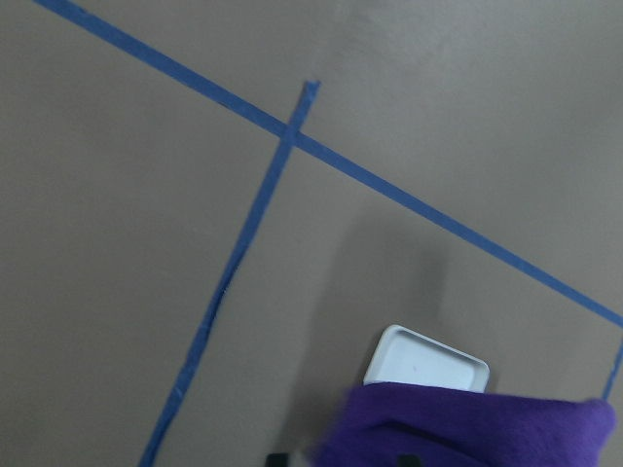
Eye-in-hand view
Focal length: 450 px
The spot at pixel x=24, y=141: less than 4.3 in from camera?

No.

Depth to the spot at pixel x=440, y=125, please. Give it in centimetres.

34.4 cm.

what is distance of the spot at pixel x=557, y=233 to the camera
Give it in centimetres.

40.3 cm.

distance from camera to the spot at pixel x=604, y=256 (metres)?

0.430 m.

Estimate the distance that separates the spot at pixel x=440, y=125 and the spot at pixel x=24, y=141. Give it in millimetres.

274 mm.

